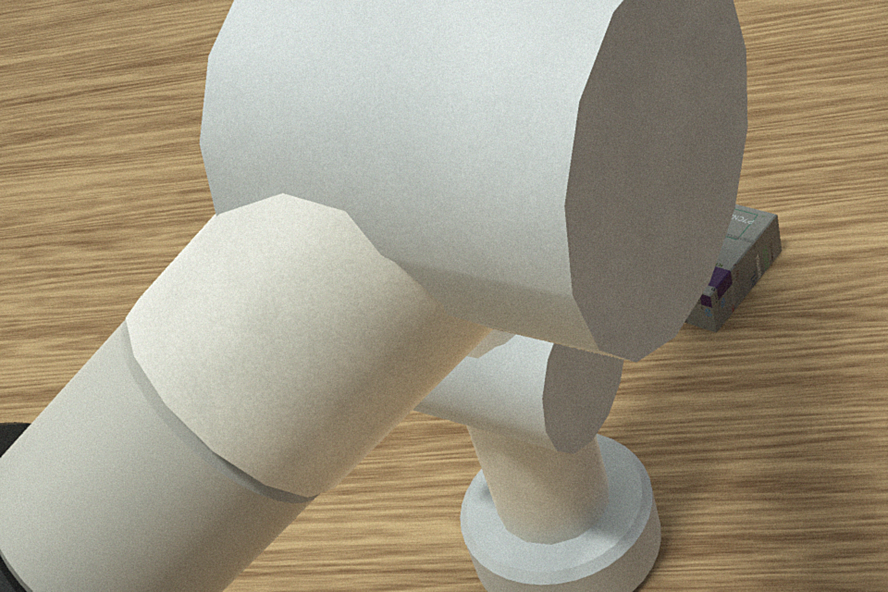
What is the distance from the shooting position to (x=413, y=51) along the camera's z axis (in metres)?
0.22

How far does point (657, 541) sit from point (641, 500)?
0.03m

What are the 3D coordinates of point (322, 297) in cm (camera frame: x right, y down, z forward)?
(-2.1, 0.0, 23.3)

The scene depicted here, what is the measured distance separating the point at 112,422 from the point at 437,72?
8.9 cm

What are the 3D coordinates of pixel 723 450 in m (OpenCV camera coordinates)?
(0.138, 0.076, 0.670)

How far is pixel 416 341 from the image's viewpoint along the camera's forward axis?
23.8 cm

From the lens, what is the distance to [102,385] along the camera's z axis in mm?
251

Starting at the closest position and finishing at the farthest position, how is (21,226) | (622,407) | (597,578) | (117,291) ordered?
(597,578) < (622,407) < (117,291) < (21,226)

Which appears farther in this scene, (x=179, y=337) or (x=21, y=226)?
(x=21, y=226)

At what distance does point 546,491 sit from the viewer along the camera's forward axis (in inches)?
23.10

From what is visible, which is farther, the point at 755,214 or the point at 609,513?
the point at 755,214

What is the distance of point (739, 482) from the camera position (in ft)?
2.14

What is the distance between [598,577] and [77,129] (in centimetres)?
65.3

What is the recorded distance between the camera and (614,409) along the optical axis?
709 millimetres

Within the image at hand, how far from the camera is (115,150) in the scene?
40.94 inches

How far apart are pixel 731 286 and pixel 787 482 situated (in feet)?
0.41

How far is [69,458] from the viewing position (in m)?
0.25

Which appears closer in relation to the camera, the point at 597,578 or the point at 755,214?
the point at 597,578

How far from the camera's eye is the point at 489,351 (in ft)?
1.75

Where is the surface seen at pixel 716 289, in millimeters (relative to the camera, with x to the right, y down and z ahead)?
(144, -3, 717)

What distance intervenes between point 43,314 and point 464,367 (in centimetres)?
45.6

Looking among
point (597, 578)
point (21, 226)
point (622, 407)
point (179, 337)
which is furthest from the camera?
point (21, 226)

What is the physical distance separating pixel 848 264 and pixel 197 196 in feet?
1.49
